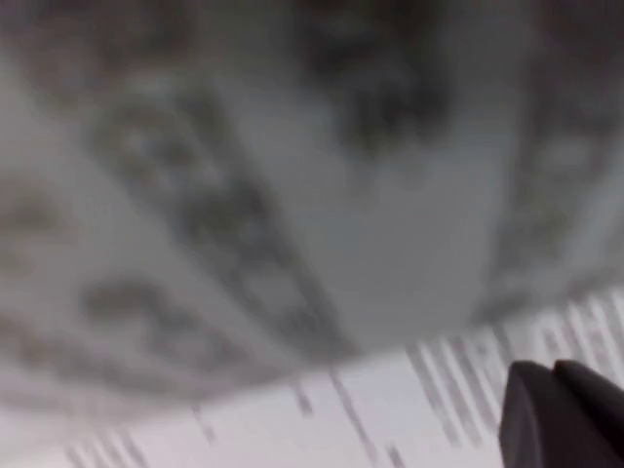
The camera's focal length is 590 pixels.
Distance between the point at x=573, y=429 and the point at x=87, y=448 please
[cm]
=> 11.1 cm
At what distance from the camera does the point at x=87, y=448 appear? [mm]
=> 145 mm
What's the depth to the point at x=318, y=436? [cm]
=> 14.1 cm
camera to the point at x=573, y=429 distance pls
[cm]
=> 8.8 cm
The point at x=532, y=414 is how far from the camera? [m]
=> 0.096 m
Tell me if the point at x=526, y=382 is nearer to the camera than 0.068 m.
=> No
